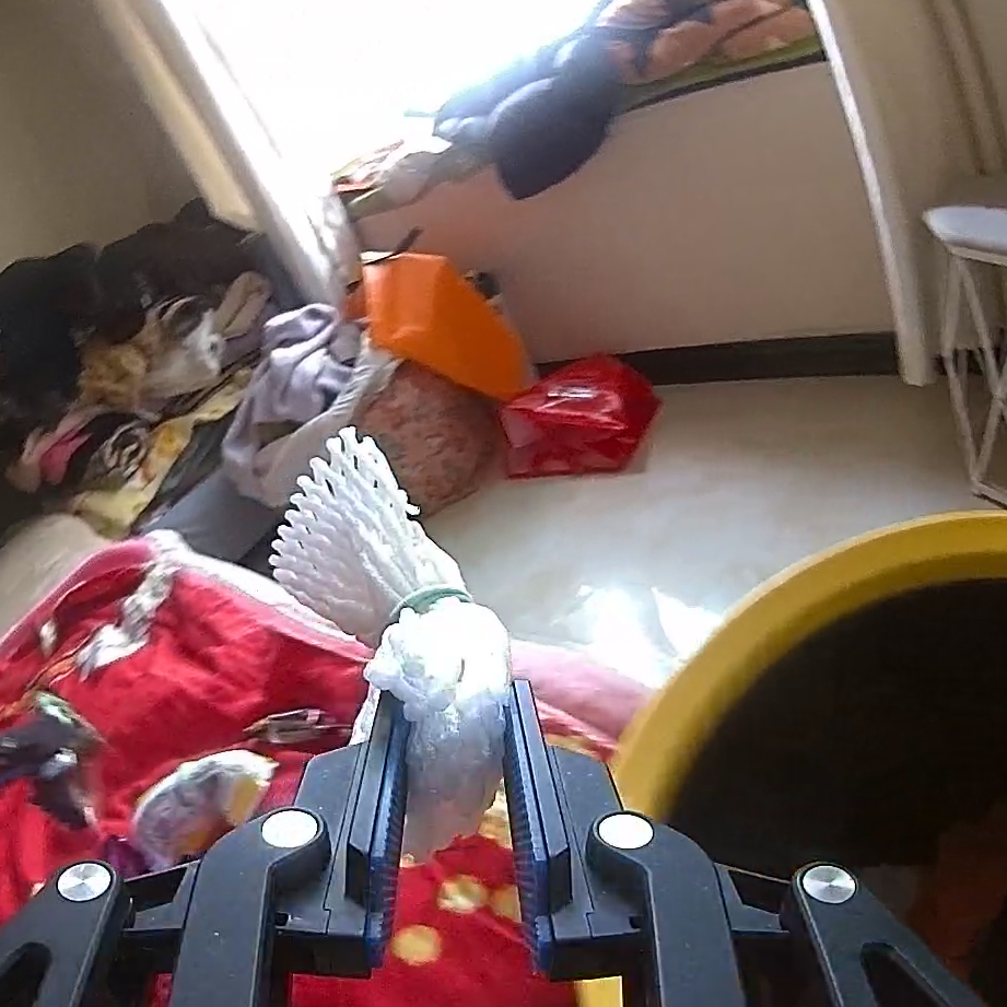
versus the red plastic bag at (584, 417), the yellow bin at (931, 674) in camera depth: closer
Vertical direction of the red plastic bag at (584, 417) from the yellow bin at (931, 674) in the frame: up
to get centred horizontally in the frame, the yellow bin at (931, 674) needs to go left.
